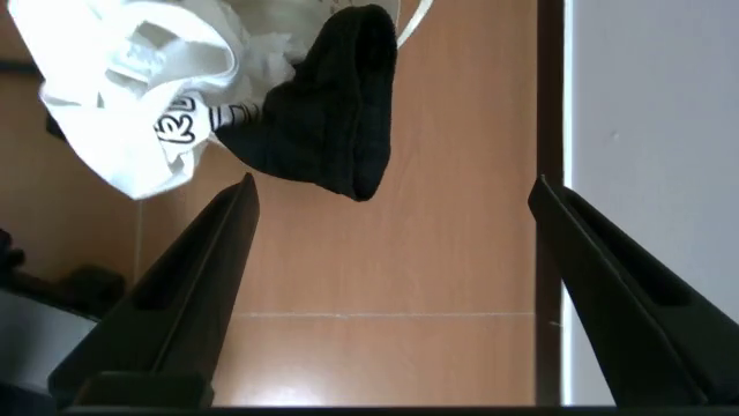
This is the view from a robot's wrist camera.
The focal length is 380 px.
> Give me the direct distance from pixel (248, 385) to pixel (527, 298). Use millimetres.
564
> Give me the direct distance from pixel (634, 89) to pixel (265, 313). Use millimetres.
737
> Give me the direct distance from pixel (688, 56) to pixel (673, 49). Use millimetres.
27
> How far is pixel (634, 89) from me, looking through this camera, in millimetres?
601
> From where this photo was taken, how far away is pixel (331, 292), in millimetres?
707
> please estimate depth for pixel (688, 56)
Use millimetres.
513
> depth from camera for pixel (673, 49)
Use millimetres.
533
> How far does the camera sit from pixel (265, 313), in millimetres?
685
